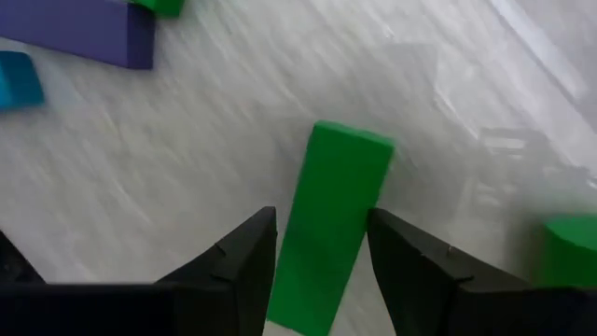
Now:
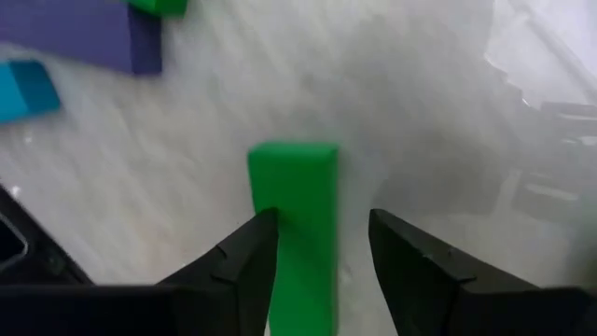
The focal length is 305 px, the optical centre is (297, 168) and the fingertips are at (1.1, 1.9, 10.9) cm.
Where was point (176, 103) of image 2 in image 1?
[167, 98]
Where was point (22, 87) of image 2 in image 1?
[7, 78]
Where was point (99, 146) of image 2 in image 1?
[81, 141]
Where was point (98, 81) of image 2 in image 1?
[87, 76]
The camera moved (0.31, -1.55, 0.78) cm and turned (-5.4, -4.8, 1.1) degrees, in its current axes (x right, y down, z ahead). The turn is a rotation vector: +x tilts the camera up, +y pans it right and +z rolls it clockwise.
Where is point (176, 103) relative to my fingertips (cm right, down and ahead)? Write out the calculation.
Same point in image 1: (167, 98)
Lens distortion: small
With the camera's turn undone = (167, 98) rotated by (5.4, 4.8, -1.1) degrees = (192, 72)
Disparity in y = 72 - 103 = -31 px
Pixels from centre = 72 - 168 = -96 px
Depth = (focal length * move down - pixels from centre * move ahead) / disparity = (305 * (-1.55) - (-96) * 0.78) / (-31) = (-472.75 - (-74.88)) / (-31) = -397.87 / (-31) = 12.8 cm
Right of the camera = (x - centre x) * depth / focal length = (176 - 297) * 12.8 / 305 = -5.1 cm
Down from the camera = (y - centre y) * depth / focal length = (103 - 168) * 12.8 / 305 = -2.7 cm
Offset = (right, down, depth) - fingertips = (-5.1, -2.7, 12.8) - (1.1, 1.9, 10.9) = (-6.2, -4.6, 1.9) cm
Between the fingers? no
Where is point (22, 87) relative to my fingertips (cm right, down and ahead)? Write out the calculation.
Same point in image 1: (7, 78)
Lens distortion: small
With the camera's turn undone = (7, 78) rotated by (5.4, 4.8, -1.1) degrees = (43, 59)
Disparity in y = 59 - 87 = -28 px
Pixels from centre = 59 - 168 = -109 px
Depth = (focal length * move down - pixels from centre * move ahead) / disparity = (305 * (-1.55) - (-109) * 0.78) / (-28) = (-472.75 - (-85.02)) / (-28) = -387.73 / (-28) = 13.8 cm
Right of the camera ~ -12.6 cm
Down from the camera ~ -3.7 cm
Offset = (right, down, depth) - fingertips = (-12.6, -3.7, 13.8) - (1.1, 1.9, 10.9) = (-13.7, -5.6, 2.9) cm
Between the fingers? no
